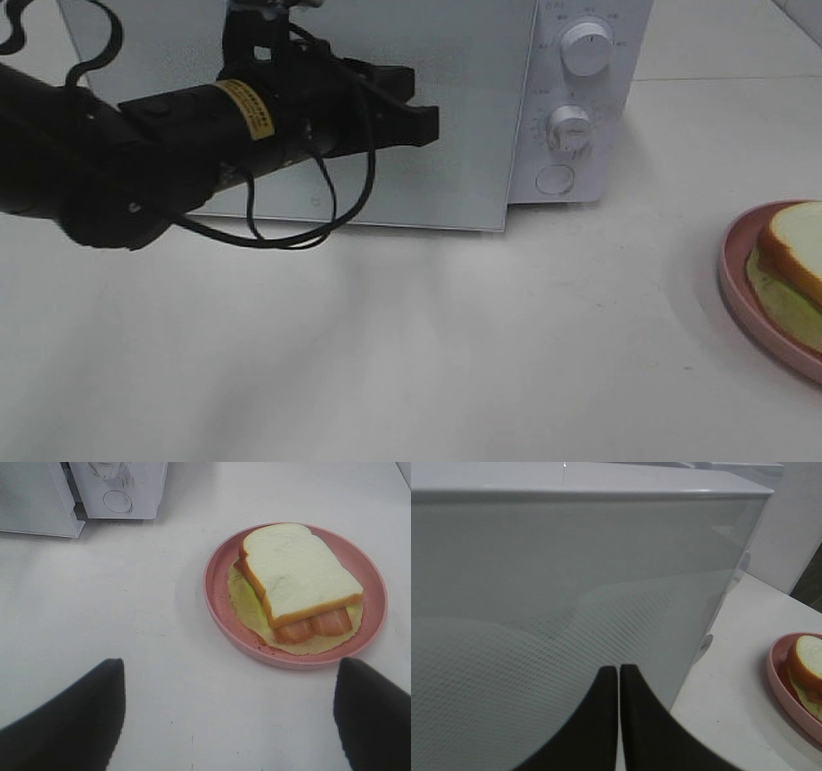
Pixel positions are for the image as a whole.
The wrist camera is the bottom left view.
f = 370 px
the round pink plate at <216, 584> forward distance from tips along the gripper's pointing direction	13 inches
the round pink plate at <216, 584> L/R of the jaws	left
